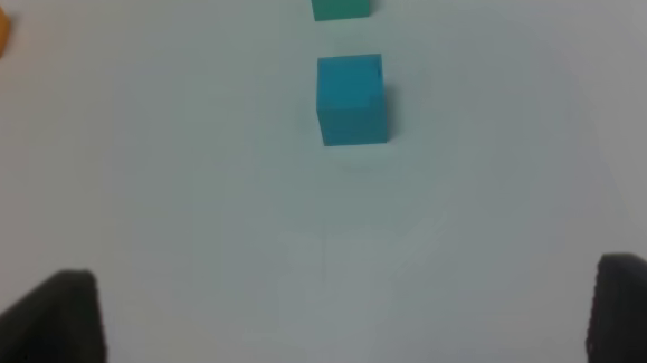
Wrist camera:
claw tip to the blue block at x=351, y=86 distance: 0.267 meters
